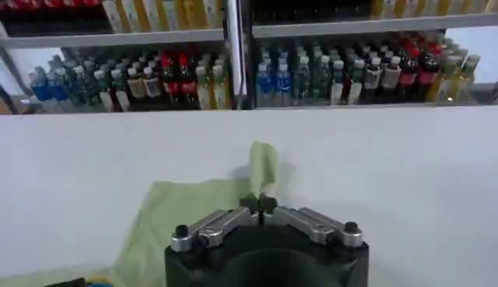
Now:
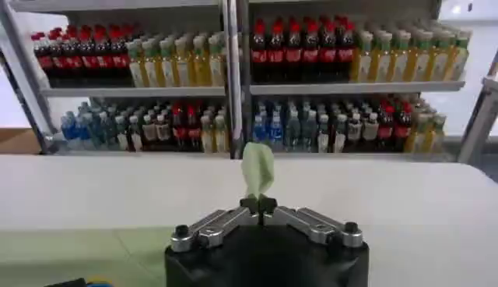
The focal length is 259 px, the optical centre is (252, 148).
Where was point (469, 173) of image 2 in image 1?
out of view
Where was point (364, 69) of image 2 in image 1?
[389, 0]
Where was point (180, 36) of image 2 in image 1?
out of view
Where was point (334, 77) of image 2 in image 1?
[353, 13]
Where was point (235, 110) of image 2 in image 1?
[236, 56]
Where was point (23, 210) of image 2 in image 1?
out of view
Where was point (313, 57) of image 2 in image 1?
out of view
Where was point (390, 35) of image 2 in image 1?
out of view
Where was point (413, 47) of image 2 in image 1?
out of view
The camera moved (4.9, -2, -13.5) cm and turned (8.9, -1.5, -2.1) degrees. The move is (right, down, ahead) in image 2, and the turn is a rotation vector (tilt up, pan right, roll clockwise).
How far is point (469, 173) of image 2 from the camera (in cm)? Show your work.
In image 1: out of view, so can't triangulate
Depth ~ 42.6 cm
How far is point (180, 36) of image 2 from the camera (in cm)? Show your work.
In image 1: out of view, so can't triangulate
Depth ~ 118.7 cm
